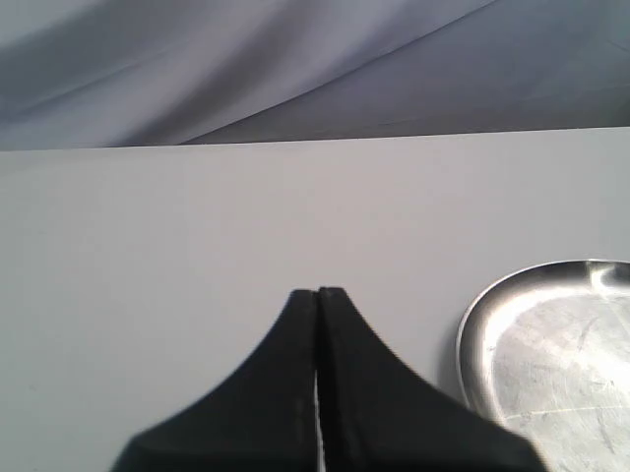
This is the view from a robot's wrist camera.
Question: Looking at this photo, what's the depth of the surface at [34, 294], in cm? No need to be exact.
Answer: Maybe 41 cm.

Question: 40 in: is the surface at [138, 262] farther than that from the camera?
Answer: no

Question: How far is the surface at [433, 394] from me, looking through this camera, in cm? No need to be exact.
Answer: Somewhere near 7 cm.

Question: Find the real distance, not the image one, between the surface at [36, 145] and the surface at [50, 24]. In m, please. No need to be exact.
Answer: Roughly 0.22 m in a straight line.

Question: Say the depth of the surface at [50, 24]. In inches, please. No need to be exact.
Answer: Depth: 29 in.

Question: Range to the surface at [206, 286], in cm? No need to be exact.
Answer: 41 cm.

